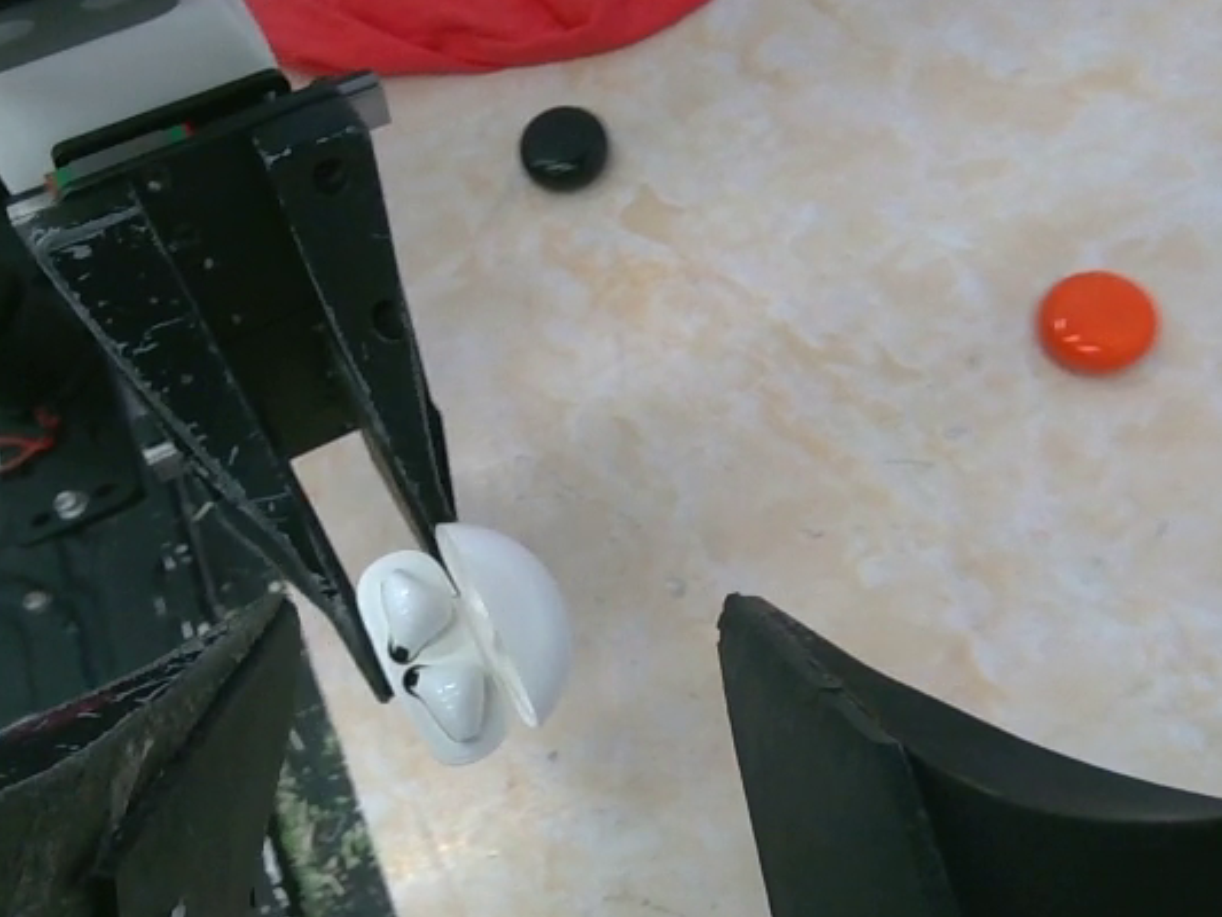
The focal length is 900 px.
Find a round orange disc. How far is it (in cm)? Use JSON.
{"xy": [1097, 317], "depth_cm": 39.5}
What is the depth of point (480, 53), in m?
0.52
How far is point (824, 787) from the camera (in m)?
0.10
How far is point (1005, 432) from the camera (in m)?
0.40
